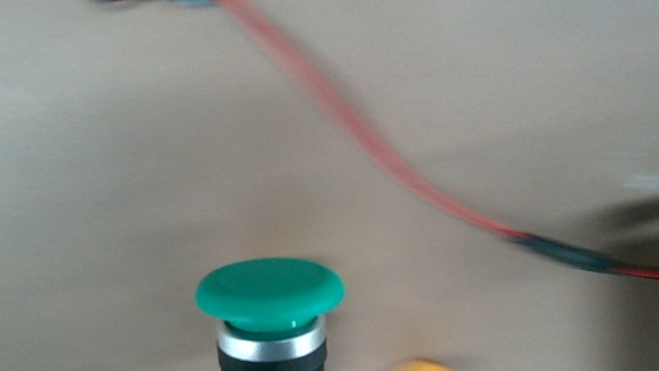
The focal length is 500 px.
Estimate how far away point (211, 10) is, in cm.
22.0
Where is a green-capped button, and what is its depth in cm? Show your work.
Pixel: (260, 296)
Endpoints: (196, 296), (342, 296)
Apparent span = 342 − 196 = 146 px
Actual span ≈ 3.7 cm
Depth = focal length × actual span ÷ apparent span = 500 × 3.7 ÷ 146 = 12.7 cm
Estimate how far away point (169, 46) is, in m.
0.23
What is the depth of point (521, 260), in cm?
26.6
